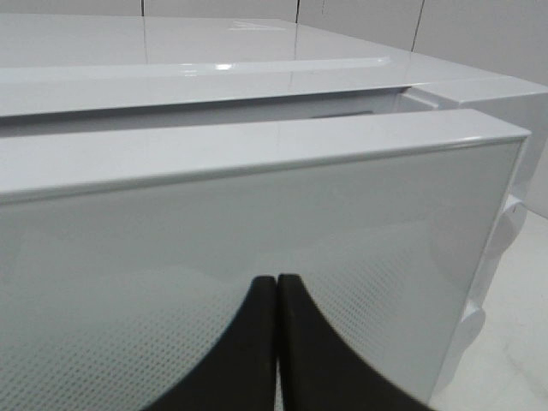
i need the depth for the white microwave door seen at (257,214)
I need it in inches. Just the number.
4.6

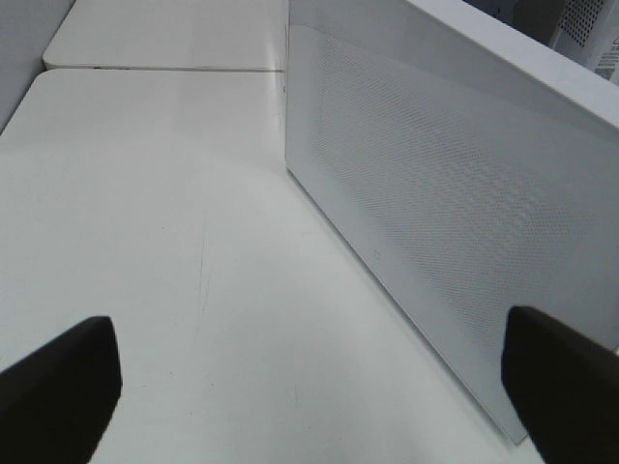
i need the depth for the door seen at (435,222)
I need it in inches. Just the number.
13.4

